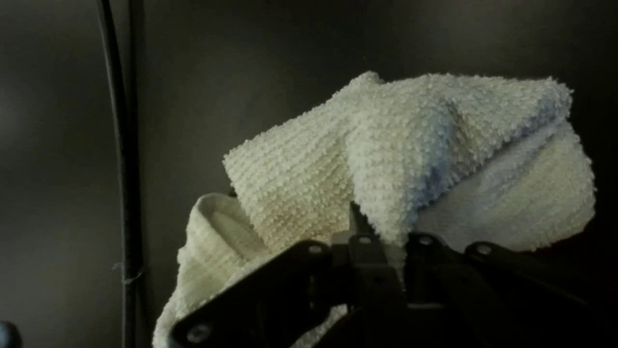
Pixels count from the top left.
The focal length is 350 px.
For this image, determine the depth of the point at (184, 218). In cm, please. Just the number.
25
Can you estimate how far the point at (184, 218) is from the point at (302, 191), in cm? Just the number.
12
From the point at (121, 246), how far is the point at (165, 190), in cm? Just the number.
6
